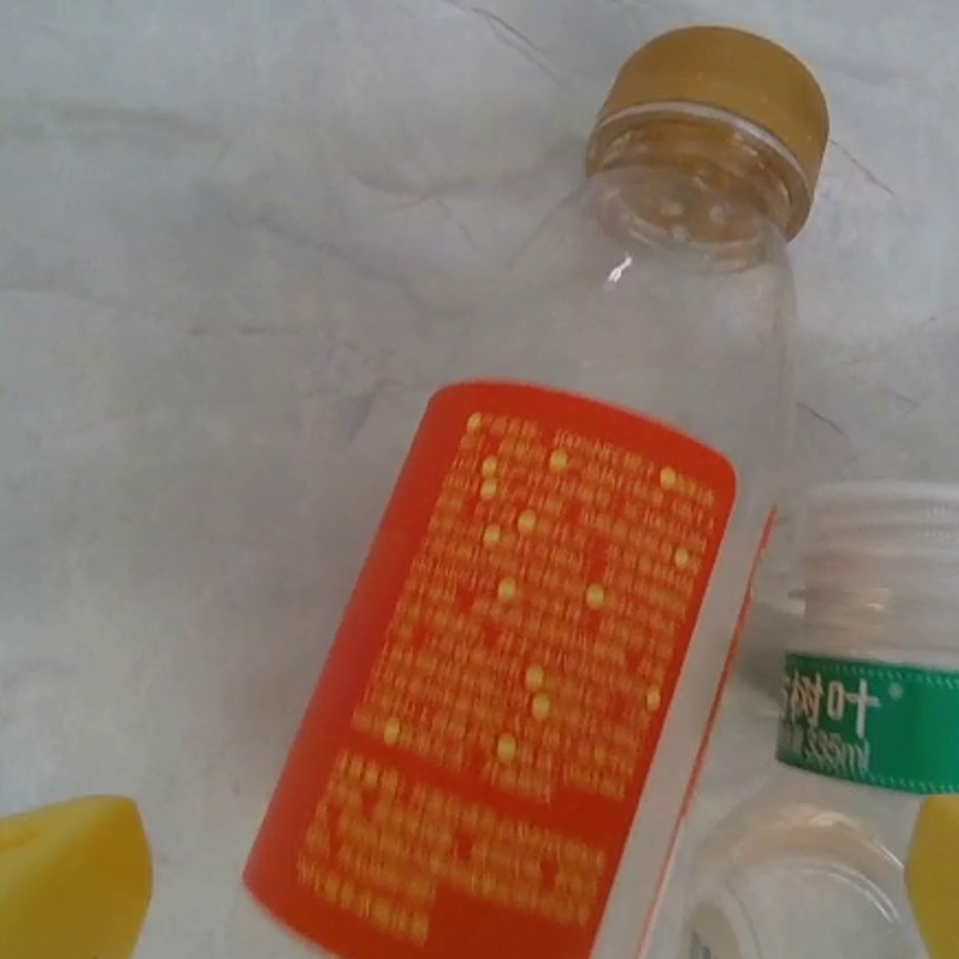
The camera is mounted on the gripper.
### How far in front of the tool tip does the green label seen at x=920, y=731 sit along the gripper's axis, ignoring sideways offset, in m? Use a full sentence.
Projected onto the approach axis, the distance from the fingertips to the green label seen at x=920, y=731 comes to 0.031m.

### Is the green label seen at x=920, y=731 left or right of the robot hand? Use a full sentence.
The green label seen at x=920, y=731 is positioned to the gripper's right.

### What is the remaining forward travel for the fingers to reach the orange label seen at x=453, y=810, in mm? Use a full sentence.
For the fingertips to be even with the orange label seen at x=453, y=810, the arm must advance 8mm.

